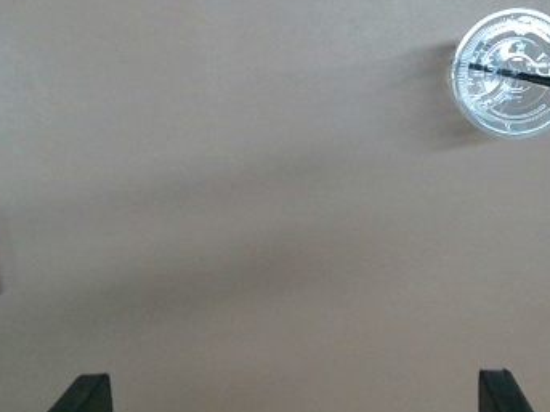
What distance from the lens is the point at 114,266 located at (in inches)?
26.69

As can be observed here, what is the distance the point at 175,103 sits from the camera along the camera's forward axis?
0.630m

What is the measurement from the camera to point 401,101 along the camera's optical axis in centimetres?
60.1

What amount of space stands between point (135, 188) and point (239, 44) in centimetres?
18.3

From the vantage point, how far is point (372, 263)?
0.641 m

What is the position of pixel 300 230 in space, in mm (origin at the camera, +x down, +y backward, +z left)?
(24, -643, -27)

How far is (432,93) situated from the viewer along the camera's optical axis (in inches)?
23.44

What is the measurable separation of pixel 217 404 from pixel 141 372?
0.088 meters

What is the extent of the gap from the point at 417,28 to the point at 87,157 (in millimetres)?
359

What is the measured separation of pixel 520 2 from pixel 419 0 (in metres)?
0.098

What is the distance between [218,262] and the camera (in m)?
0.662

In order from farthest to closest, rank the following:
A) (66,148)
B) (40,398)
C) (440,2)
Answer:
(40,398) > (66,148) > (440,2)

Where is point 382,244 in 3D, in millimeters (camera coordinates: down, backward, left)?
(39, -636, -111)

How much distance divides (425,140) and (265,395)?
12.72 inches

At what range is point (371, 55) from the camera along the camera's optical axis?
1.950 feet

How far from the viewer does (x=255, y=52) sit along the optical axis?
1.996ft

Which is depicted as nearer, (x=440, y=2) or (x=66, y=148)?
(x=440, y=2)

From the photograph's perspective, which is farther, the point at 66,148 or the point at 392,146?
the point at 66,148

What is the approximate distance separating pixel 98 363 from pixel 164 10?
38.2 centimetres

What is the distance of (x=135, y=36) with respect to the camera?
0.620m

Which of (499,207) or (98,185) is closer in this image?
(499,207)

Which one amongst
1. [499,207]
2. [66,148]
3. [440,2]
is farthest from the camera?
[66,148]

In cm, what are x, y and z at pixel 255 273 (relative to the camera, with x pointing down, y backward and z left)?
(6.9, -66.0, 1.9)
